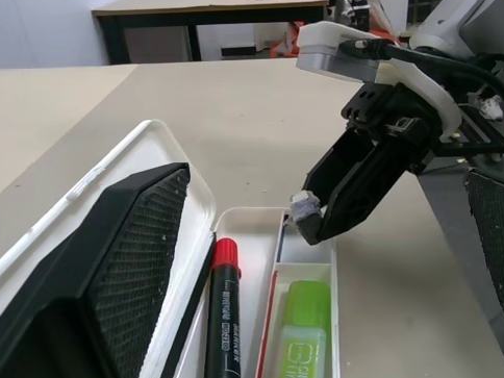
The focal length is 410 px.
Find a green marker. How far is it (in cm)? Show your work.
Location: (303, 344)
Edges: (280, 340), (326, 344)
Apparent size = √((326 - 280)² + (344 - 340)²) = 46 px
Real size ≈ 2.4 cm
Distance from the camera = focal length · real size / apparent size = 410 · 2.4 / 46 = 21.4 cm
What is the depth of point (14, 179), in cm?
40.1
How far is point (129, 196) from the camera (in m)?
0.073
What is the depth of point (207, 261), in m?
0.270
